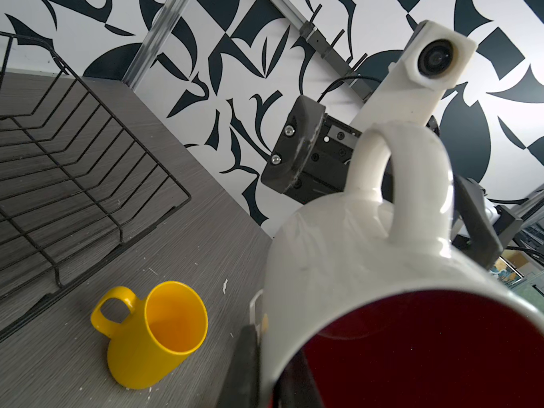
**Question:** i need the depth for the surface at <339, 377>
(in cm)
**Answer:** About 12.8 centimeters

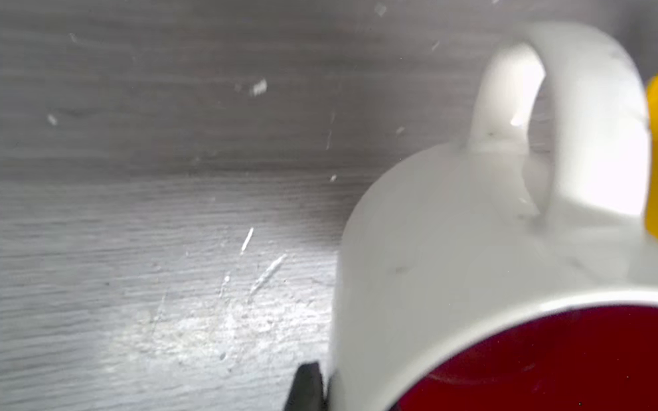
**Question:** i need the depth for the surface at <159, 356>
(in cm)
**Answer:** About 18.3 centimeters

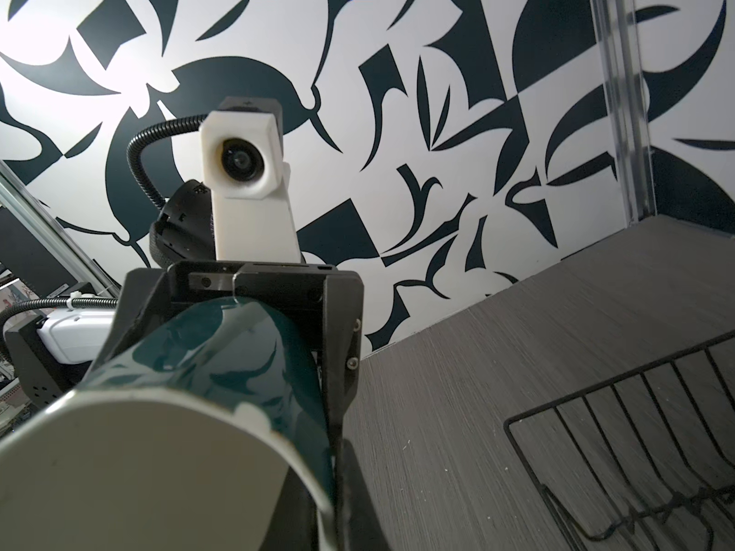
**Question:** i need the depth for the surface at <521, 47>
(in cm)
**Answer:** About 55.0 centimeters

